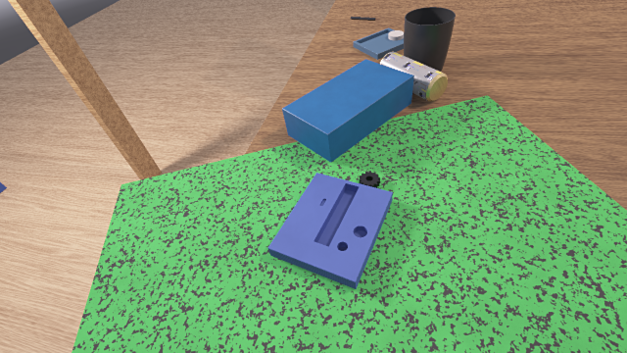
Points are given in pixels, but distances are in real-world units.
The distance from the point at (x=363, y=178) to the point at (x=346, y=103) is 137 mm.
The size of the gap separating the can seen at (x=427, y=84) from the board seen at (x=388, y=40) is 72 mm.
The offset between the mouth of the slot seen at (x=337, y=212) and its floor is 13 mm.
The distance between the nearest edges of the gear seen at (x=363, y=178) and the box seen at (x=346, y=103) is 60 mm.
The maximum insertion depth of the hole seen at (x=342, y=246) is 12 mm.
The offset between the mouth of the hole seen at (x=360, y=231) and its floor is 10 mm.
